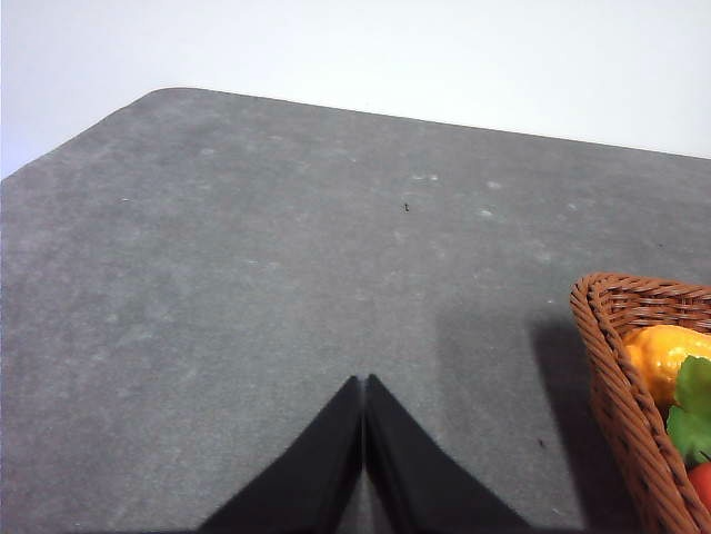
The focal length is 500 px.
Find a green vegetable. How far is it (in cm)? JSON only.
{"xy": [690, 417], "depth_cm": 22.3}
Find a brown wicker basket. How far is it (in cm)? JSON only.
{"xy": [672, 501], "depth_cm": 17.3}
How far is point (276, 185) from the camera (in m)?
0.495
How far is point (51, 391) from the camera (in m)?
0.260
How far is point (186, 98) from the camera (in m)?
0.701
